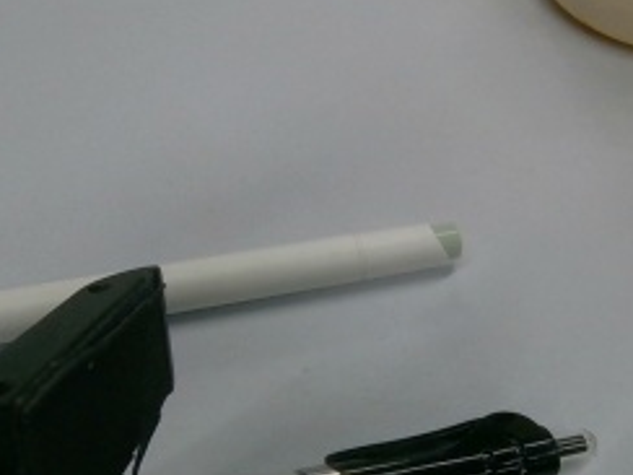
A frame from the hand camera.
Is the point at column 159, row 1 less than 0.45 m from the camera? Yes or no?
yes
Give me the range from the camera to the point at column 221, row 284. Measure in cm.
14.5 cm
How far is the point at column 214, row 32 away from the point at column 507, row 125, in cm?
11.7 cm
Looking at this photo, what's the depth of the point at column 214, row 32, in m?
0.224 m
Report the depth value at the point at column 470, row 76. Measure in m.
0.213 m
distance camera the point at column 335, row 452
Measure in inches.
4.9 in
